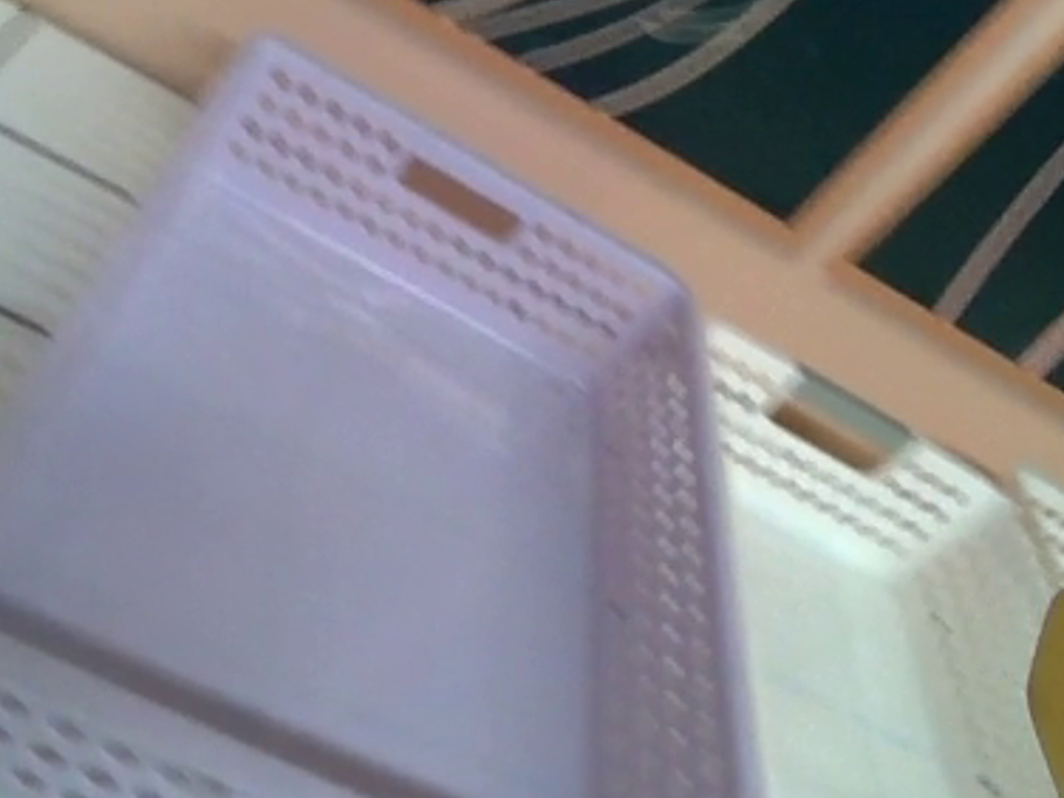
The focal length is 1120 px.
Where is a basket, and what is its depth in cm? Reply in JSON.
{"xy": [329, 581], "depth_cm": 41.5}
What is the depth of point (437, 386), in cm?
53.1
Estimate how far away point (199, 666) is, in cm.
36.2
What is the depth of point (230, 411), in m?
0.449
